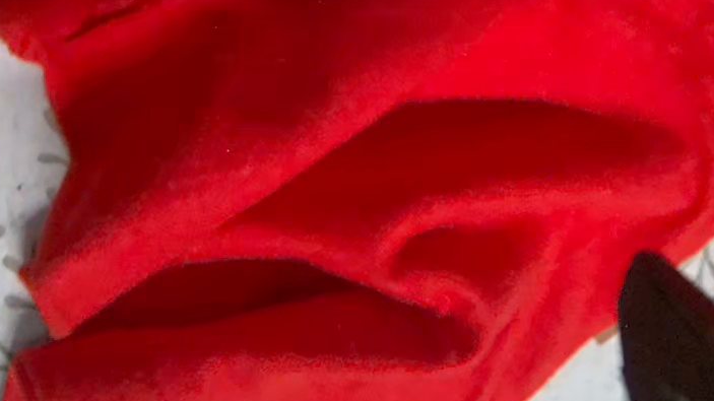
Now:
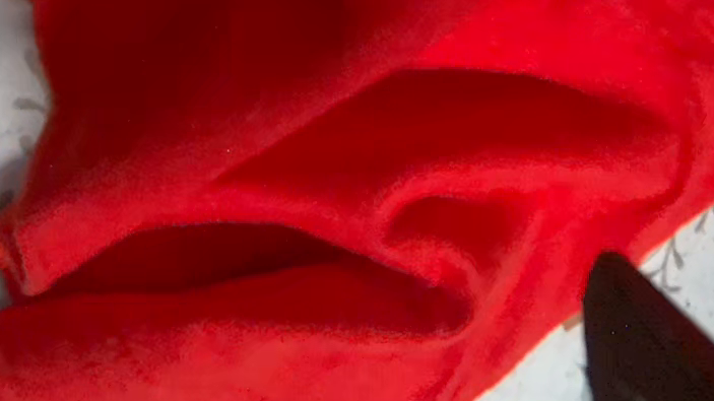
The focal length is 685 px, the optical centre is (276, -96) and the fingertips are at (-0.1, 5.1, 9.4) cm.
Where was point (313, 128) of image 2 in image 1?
[319, 166]
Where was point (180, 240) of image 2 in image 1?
[197, 277]
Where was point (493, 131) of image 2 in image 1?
[499, 159]
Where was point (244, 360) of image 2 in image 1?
[268, 387]
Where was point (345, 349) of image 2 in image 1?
[364, 375]
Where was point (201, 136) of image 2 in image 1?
[208, 180]
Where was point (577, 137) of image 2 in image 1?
[587, 161]
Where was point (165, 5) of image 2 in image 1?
[163, 65]
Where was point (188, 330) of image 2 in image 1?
[210, 362]
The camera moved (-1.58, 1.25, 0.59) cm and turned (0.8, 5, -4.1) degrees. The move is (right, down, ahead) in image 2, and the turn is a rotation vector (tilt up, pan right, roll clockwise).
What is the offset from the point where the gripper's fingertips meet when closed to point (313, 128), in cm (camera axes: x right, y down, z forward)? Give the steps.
Same point in image 1: (319, 166)
Lens distortion: small
Corrected for the turn = (319, 166) rotated by (-0.8, -5, 4.1) degrees = (240, 177)
Shift in x = 240 - 313 = -73 px
Pixels from centre = 240 - 276 = -36 px
Depth = (focal length * move right - pixels from centre * move ahead) / shift = (685 * (-1.58) - (-36) * 0.59) / (-73) = (-1082.3 - (-21.24)) / (-73) = -1061.06 / (-73) = 14.5 cm
Right of the camera ~ 0.8 cm
Down from the camera ~ 4.4 cm
From the fingertips = (right, down, depth) - fingertips = (0.8, 4.4, 14.5) - (-0.1, 5.1, 9.4) = (0.9, -0.7, 5.1) cm
Between the fingers? no
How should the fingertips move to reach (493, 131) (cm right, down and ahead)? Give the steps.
Same point in image 1: (499, 159)
Lens distortion: small
Corrected for the turn = (499, 159) rotated by (-0.8, -5, 4.1) degrees = (417, 177)
Shift in x = 417 - 493 = -76 px
Pixels from centre = 417 - 276 = 141 px
Depth = (focal length * move right - pixels from centre * move ahead) / shift = (685 * (-1.58) - 141 * 0.59) / (-76) = (-1082.3 - 83.19) / (-76) = -1165.49 / (-76) = 15.3 cm
Right of the camera ~ 4.8 cm
Down from the camera ~ 4.7 cm
From the fingertips = (right, down, depth) - fingertips = (4.8, 4.7, 15.3) - (-0.1, 5.1, 9.4) = (4.9, -0.4, 5.9) cm
Between the fingers? no
